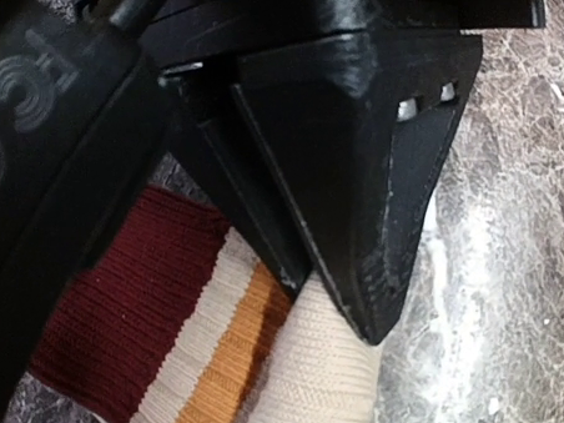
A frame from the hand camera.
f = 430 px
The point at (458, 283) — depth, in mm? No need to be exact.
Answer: around 129 millimetres
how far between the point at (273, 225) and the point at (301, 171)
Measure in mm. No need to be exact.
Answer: around 28 millimetres
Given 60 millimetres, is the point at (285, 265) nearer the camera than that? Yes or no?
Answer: no
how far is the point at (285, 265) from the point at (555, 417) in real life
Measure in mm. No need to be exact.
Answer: around 105 millimetres
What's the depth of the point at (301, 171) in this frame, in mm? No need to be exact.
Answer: around 67 millimetres
